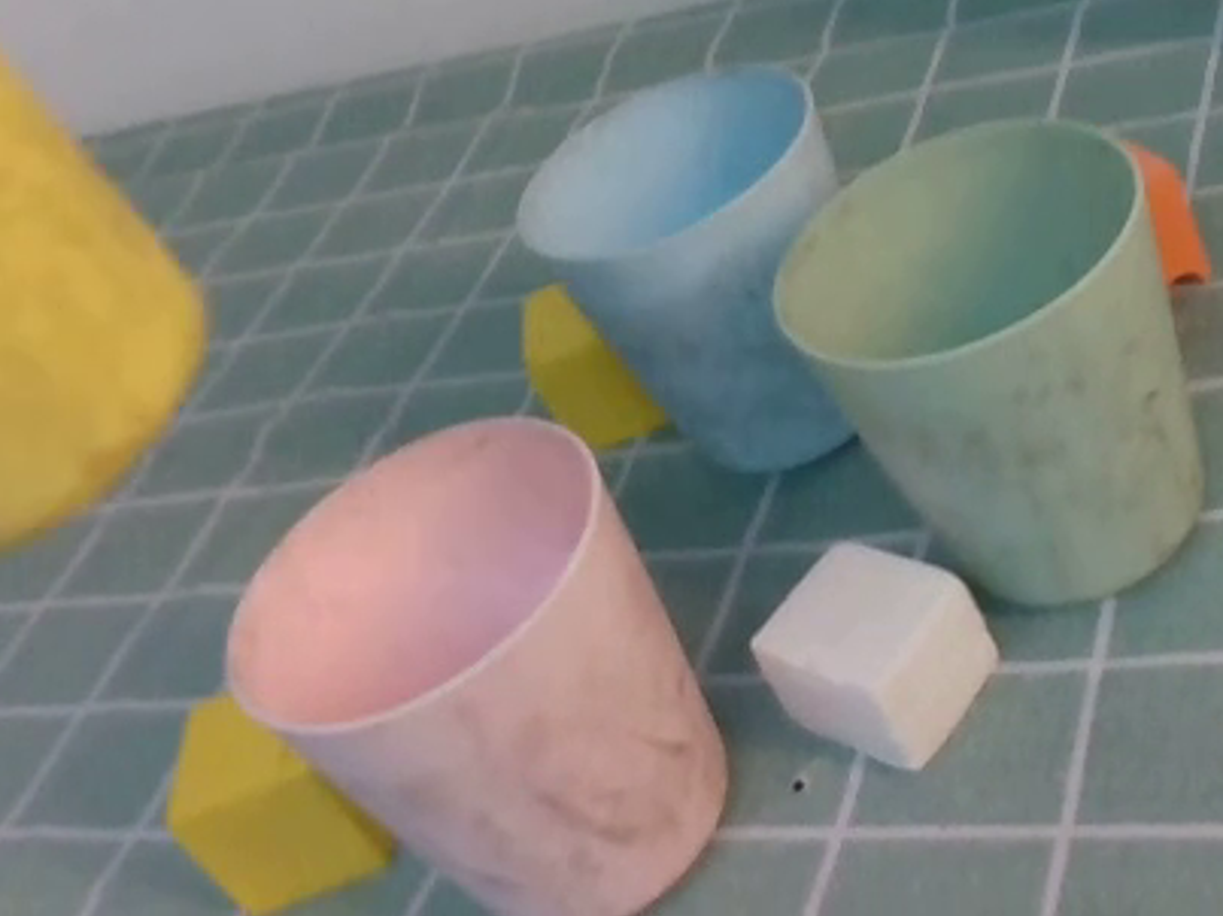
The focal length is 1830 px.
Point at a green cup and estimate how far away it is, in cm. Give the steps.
Location: (975, 298)
Opposite edges: (934, 139), (1041, 600)
Size in the image = √((1041 - 934)² + (600 - 139)²) = 473 px
Real size ≈ 10.5 cm
Depth = focal length × real size / size in the image = 1830 × 10.5 / 473 = 40.6 cm
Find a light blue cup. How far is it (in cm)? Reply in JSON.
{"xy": [693, 235], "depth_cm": 42.6}
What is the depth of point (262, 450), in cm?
60.0
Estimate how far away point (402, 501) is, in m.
0.392
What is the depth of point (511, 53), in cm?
77.8
